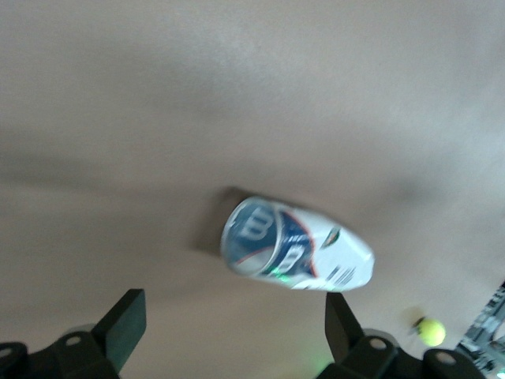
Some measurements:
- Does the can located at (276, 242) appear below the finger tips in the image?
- no
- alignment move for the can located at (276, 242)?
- right 3.1 cm, then up 0.3 cm
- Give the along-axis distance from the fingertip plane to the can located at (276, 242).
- 13.1 cm
